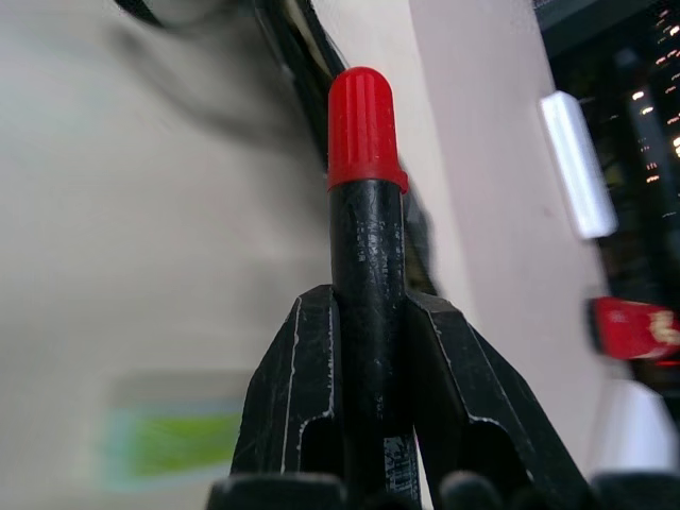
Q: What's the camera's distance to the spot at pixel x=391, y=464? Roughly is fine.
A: 8 cm
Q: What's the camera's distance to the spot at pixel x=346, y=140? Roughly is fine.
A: 10 cm
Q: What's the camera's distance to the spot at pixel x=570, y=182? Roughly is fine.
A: 53 cm
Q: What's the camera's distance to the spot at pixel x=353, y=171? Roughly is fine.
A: 9 cm
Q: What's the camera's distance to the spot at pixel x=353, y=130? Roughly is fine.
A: 10 cm
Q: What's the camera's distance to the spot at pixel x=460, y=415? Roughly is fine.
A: 6 cm
